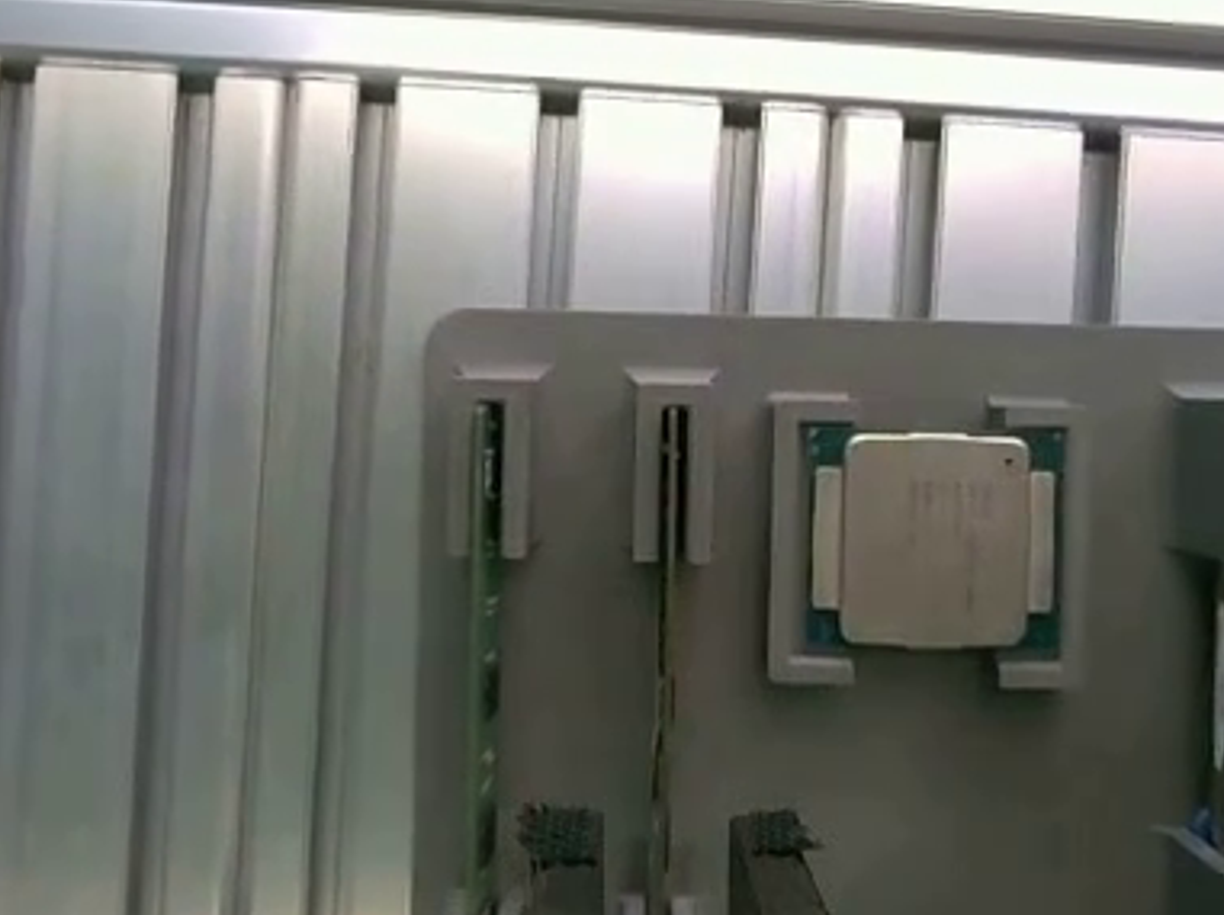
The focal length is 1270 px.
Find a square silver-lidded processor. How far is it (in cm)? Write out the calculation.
Pixel: (933, 502)
Edge pixels: (933, 647), (938, 435)
Apparent size = √((938 - 933)² + (647 - 435)²) = 212 px
True size ≈ 4.3 cm
Depth = focal length · true size / apparent size = 1270 · 4.3 / 212 = 25.8 cm
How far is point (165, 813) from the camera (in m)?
0.28
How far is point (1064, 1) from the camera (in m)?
0.28
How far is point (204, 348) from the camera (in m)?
0.28
